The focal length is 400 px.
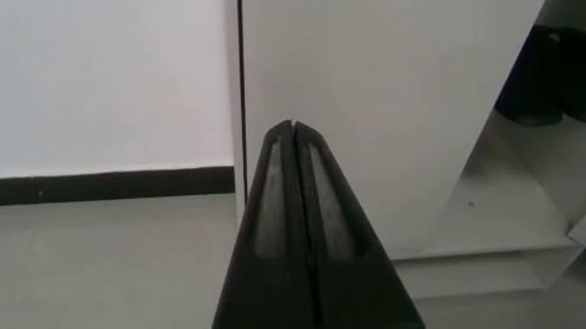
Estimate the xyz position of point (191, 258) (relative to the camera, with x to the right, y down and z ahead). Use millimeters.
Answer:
(-182, 167, 708)

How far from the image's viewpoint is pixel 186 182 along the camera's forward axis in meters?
0.779

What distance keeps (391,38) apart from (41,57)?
0.530 metres

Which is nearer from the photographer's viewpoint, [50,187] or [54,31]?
[54,31]

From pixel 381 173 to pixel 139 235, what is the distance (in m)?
0.492

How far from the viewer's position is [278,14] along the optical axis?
0.972ft

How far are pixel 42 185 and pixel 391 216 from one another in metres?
0.643

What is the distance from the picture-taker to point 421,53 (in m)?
0.347

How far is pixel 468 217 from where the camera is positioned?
24.90 inches

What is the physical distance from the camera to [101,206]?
769mm

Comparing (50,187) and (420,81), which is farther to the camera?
(50,187)

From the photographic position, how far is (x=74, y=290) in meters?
0.653

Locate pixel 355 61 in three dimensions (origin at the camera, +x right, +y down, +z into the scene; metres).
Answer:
(0.052, -0.086, 0.340)

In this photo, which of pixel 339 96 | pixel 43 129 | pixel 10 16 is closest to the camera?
pixel 339 96

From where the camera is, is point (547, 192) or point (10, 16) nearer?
point (10, 16)

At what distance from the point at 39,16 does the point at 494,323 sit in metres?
0.831

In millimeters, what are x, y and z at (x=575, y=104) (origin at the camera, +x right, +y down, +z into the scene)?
(318, -68, 477)

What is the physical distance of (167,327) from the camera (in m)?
0.624

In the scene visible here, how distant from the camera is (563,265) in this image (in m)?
0.654

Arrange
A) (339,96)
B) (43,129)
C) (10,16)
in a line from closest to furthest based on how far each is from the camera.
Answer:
(339,96)
(10,16)
(43,129)

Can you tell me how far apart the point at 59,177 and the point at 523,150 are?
0.840m

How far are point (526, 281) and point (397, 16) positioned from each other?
567 mm

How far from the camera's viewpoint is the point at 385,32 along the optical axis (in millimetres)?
326
